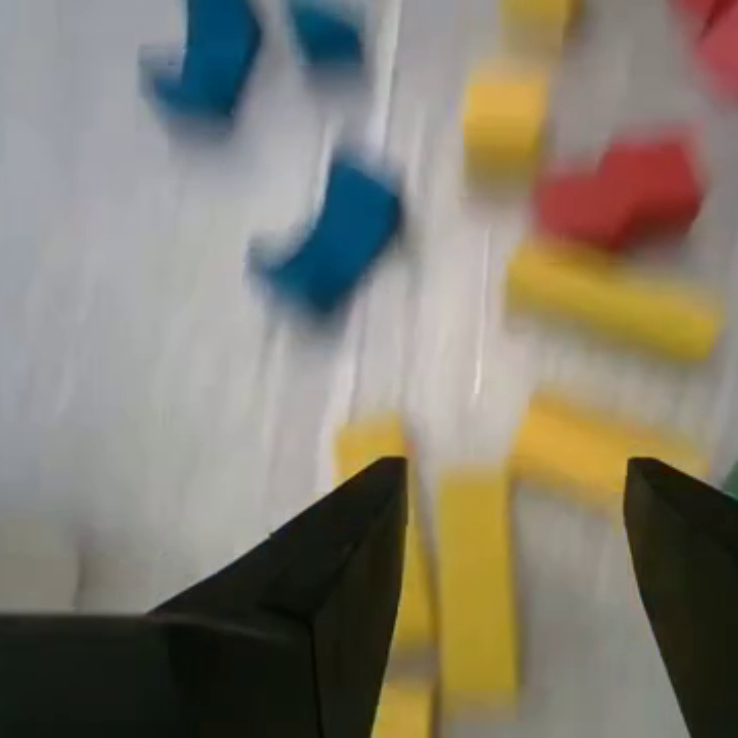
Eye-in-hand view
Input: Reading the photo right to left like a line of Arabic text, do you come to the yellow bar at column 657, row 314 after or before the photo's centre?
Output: before
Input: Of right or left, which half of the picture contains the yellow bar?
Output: right
